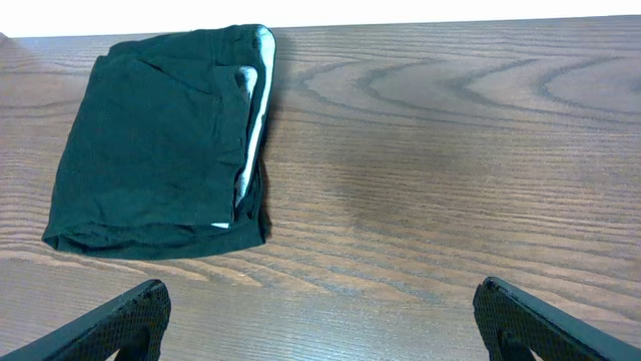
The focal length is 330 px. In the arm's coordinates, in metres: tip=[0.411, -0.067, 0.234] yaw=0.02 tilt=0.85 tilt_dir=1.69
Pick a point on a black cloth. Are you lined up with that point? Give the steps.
Black cloth: at (154, 155)
Where the gripper would land if lowered vertically: (349, 309)
Error right in the picture ≈ -0.212 m
Error up in the picture ≈ 0.155 m
Picture right, in the arm's axes = (cos(yaw), sin(yaw)) = (cos(0.02), sin(0.02)) = (1.000, 0.020)
Picture up, in the arm's axes = (-sin(yaw), cos(yaw)) = (-0.020, 1.000)
Move = error right * picture right + error up * picture up = -0.212 * (1.000, 0.020) + 0.155 * (-0.020, 1.000) = (-0.215, 0.151) m
New position = tip + move = (0.411, -0.067) + (-0.215, 0.151) = (0.196, 0.084) m
Distance to move = sqrt((-0.215)^2 + 0.151^2) = 0.263 m
Lined up (within 0.02 m)? 0.263 >= 0.02, so no
